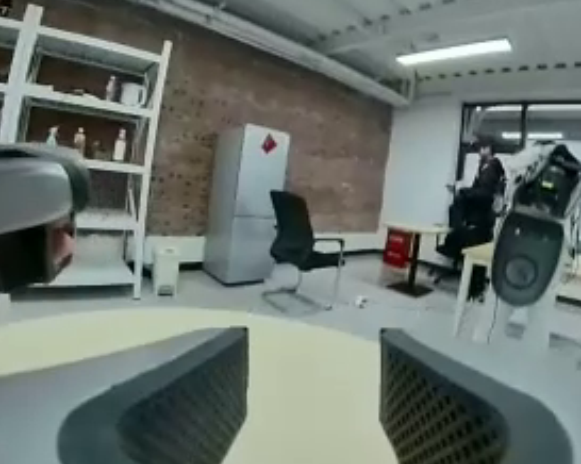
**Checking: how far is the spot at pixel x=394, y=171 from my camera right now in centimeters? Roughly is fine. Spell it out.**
five hundred twenty-four centimetres

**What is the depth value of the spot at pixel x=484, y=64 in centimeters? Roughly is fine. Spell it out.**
three hundred fifty-nine centimetres

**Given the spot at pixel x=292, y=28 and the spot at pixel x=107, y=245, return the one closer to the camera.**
the spot at pixel x=107, y=245

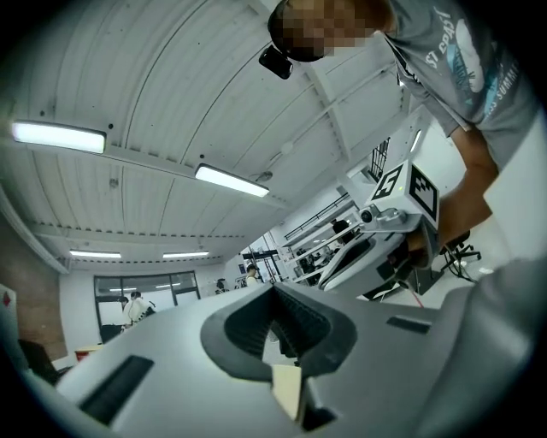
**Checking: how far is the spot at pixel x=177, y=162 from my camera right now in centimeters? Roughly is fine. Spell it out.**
one hundred forty-six centimetres

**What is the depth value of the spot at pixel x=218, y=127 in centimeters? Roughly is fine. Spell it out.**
one hundred forty-three centimetres

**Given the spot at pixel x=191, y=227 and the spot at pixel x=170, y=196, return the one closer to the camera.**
the spot at pixel x=170, y=196

